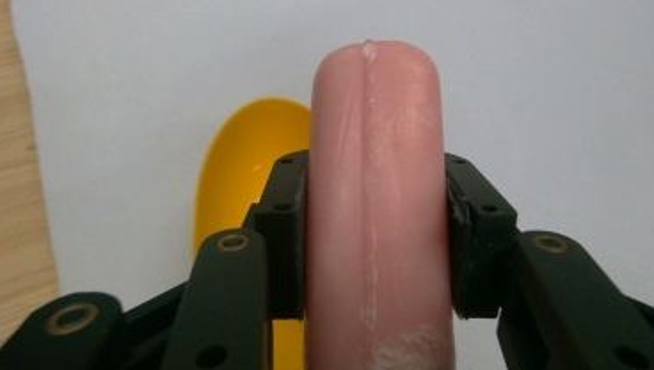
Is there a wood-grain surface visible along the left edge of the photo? Yes, a strip of light wood grain is visible there.
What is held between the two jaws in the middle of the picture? It is a pink, sausage-shaped object with a rounded end and a seam running along it.
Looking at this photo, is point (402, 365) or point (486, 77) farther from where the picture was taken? point (486, 77)
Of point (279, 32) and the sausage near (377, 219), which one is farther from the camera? point (279, 32)
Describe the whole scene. A black two-jawed gripper holds a pink, sausage-like object upright in the frame. Behind it, a smooth yellow object with a rounded end lies on a plain white surface. A strip of light wood grain shows along the left edge.
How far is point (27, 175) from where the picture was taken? approximately 21.1 centimetres
